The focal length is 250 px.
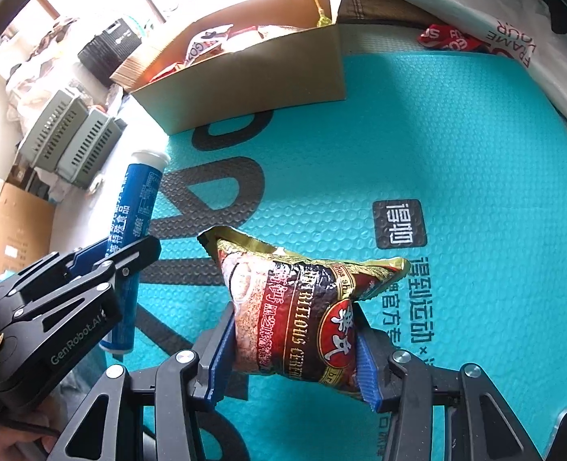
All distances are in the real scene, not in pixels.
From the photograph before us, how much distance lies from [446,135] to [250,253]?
0.200 meters

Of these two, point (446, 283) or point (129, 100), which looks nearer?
point (446, 283)

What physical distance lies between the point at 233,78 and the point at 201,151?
88 millimetres

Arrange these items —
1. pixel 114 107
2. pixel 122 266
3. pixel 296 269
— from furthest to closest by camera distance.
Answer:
pixel 114 107 > pixel 122 266 > pixel 296 269

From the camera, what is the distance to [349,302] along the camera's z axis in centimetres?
8.7

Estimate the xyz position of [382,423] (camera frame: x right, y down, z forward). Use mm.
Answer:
(61, 121, 113)

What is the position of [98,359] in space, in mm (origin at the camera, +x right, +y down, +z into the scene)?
(-221, 146, 202)

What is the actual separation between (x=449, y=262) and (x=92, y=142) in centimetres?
161.4

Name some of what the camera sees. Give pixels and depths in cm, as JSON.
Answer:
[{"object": "small black square logo", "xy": [399, 224], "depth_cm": 16.5}, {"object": "cereal packet", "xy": [299, 307], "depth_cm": 8.7}]

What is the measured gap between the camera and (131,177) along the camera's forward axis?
14.4 centimetres

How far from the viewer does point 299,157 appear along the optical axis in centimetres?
21.2

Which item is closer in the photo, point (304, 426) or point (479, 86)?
point (304, 426)

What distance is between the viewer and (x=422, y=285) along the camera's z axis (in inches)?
5.67

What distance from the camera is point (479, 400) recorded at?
0.044 meters

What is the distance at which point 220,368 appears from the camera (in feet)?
0.239

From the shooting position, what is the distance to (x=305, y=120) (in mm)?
228

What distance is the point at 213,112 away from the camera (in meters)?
0.252
